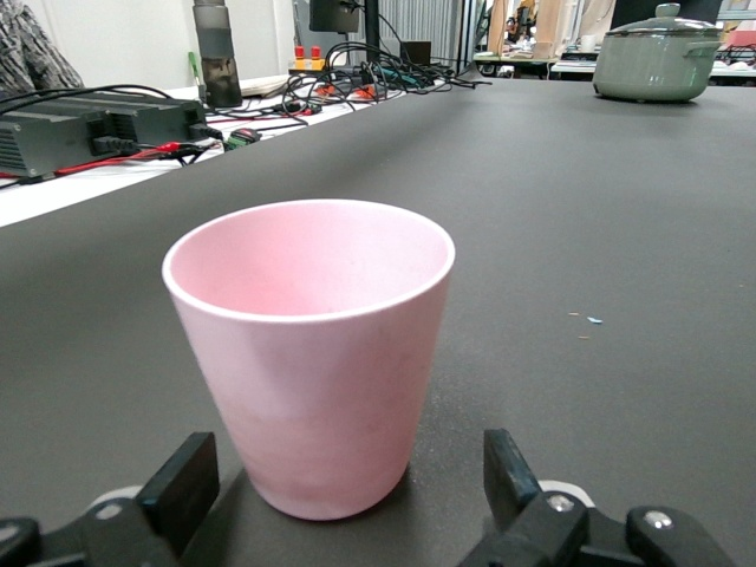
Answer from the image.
The cup at (308,301) - up or down from the gripper's centerline in the wrist image?
Answer: up
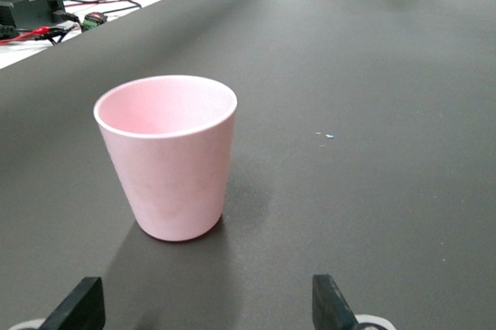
The cup at (167,126) - up or down from the gripper's centerline in the wrist image?
Answer: up
